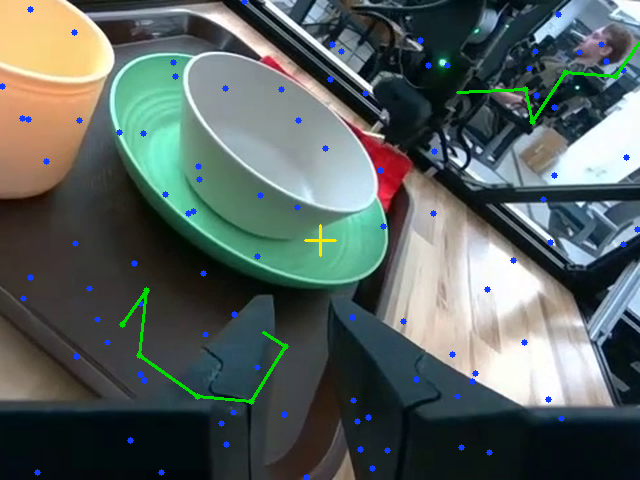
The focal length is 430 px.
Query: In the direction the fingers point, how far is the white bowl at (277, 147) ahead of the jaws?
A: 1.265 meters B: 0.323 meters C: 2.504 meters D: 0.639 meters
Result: B
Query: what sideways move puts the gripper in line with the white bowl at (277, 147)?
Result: 0.001 meters to the left
